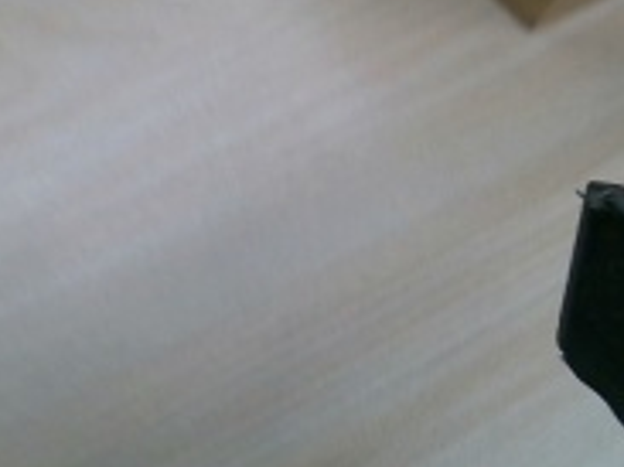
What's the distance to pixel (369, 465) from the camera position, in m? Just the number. 0.141
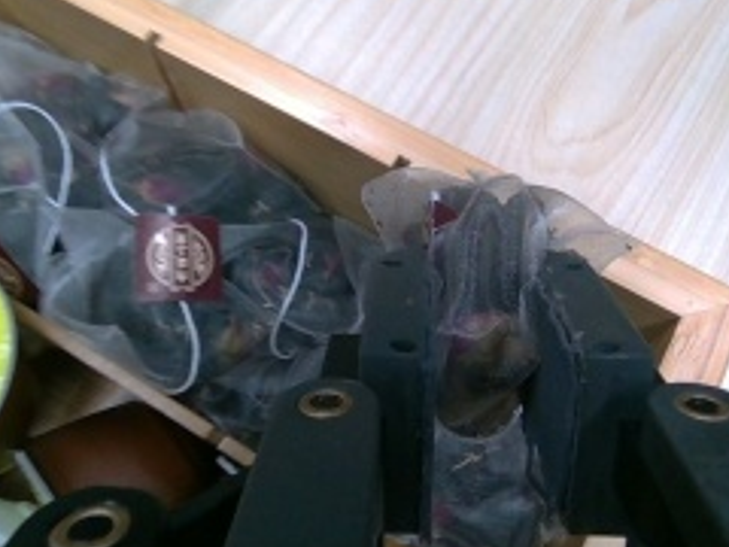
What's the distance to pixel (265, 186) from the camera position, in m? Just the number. 0.171
